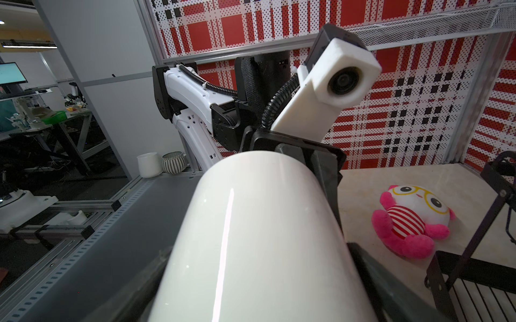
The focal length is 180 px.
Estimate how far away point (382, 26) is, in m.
0.50
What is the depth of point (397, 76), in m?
0.59
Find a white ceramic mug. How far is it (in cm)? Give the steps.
Location: (149, 162)
Edge pixels: (138, 167), (160, 162)
Size in pixels = √((160 - 138)² + (167 - 162)²) = 23 px
True size ≈ 9.7 cm
Depth = focal length × true size / size in pixels = 180 × 9.7 / 23 = 75.9 cm
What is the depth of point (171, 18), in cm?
58.7
